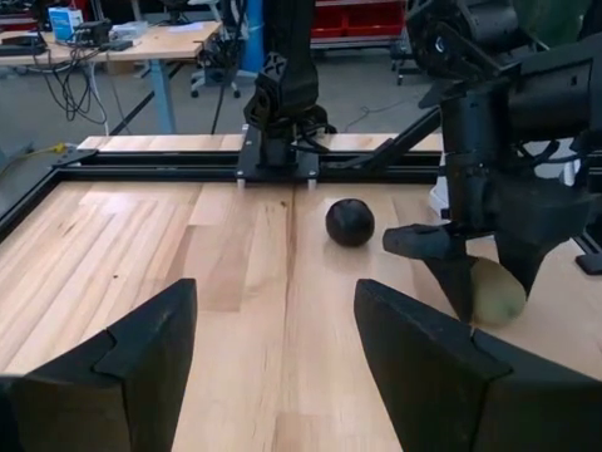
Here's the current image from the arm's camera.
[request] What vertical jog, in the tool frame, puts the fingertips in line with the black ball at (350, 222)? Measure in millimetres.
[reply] It's 100 mm down.
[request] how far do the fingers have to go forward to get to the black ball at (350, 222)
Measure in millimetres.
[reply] Around 355 mm forward.
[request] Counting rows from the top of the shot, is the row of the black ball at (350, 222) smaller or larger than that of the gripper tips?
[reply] The row number is smaller for the black ball at (350, 222).
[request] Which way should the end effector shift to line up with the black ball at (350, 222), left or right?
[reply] Hmm, right.
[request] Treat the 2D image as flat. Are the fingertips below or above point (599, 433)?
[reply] In the 2D image, the fingertips are above point (599, 433).
